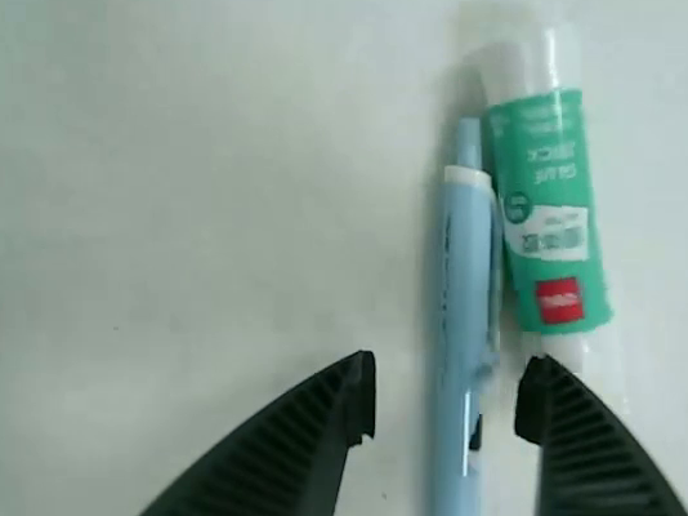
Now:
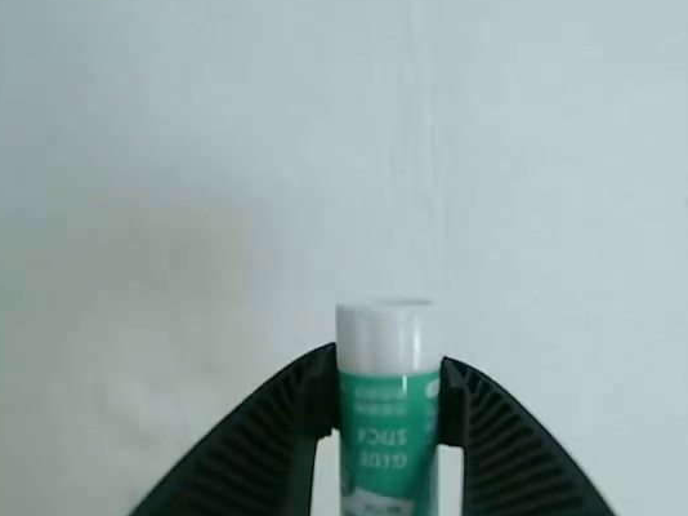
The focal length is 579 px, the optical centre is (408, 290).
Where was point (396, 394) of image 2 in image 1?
moved
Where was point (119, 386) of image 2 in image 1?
out of view
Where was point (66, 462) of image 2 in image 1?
out of view
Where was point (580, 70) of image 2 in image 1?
out of view
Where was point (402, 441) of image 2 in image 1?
moved
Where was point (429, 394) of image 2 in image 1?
moved
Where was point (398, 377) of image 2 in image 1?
moved
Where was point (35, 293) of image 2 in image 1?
out of view
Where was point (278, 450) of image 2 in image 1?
on the gripper
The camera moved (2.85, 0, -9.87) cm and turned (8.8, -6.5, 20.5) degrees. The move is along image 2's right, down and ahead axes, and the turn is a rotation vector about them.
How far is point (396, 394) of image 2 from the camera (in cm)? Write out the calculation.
In image 1: it moved, so can't triangulate
Estimated depth ≈ 12.1 cm
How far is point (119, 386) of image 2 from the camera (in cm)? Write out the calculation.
In image 1: out of view, so can't triangulate
Estimated depth ≈ 23.5 cm
